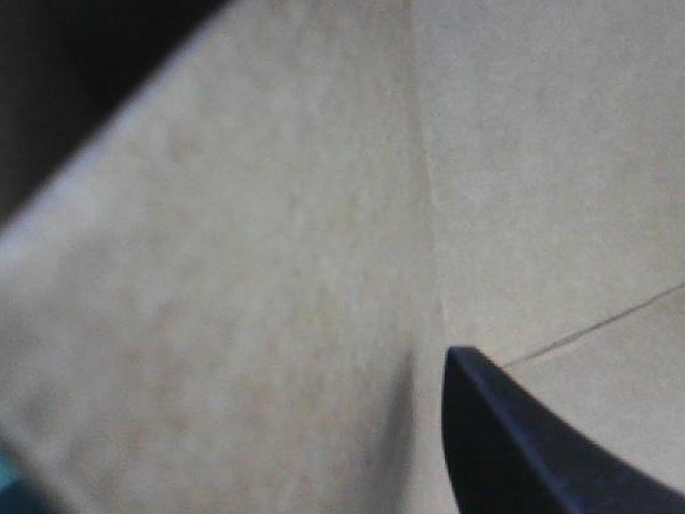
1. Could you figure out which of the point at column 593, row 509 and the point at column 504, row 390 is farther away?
point at column 504, row 390
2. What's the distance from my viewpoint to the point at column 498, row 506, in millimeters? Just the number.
94
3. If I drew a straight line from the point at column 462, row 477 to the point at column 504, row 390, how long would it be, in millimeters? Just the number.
20
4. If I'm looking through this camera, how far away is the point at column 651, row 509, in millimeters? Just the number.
70
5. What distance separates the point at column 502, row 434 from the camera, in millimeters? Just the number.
90
